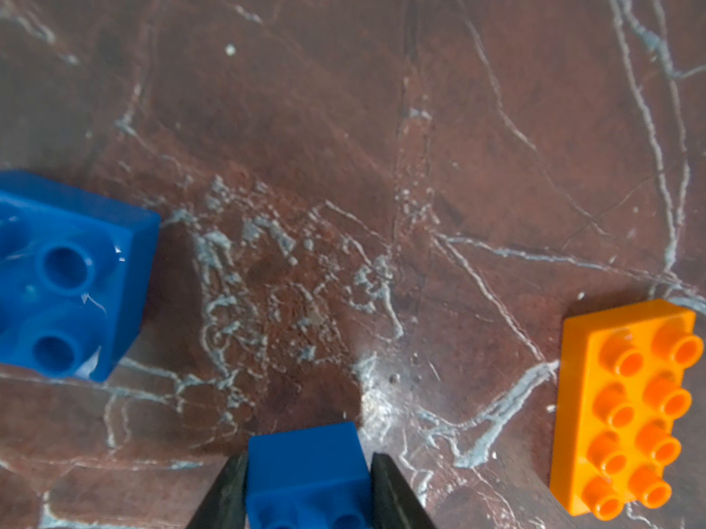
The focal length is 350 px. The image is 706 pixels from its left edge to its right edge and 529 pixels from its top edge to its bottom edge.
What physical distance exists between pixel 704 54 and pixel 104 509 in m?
0.197

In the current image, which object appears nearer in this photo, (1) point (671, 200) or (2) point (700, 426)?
(1) point (671, 200)

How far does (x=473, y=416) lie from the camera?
0.114 meters

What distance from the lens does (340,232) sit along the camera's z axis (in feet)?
0.289

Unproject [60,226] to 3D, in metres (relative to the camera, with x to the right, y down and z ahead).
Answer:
(-0.052, -0.006, 0.055)

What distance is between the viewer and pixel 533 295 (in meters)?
0.107

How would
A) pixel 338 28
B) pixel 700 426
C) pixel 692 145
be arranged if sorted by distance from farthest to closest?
pixel 700 426 > pixel 692 145 > pixel 338 28

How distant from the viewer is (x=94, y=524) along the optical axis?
93 mm

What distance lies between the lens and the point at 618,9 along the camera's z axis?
9.0cm

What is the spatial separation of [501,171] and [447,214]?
16 millimetres

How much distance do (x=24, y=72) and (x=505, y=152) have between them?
10.9cm

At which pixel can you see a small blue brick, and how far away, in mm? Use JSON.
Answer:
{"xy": [310, 504], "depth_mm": 81}

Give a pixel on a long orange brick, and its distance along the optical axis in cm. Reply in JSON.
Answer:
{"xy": [623, 409], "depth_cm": 11.0}

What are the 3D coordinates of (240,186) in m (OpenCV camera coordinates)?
(-0.027, -0.017, 0.079)

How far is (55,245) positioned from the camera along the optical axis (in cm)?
5.2

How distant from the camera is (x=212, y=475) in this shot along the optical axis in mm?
98

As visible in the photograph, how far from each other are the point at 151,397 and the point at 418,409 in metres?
0.077

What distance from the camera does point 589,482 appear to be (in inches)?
4.71

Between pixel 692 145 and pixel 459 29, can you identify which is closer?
pixel 459 29
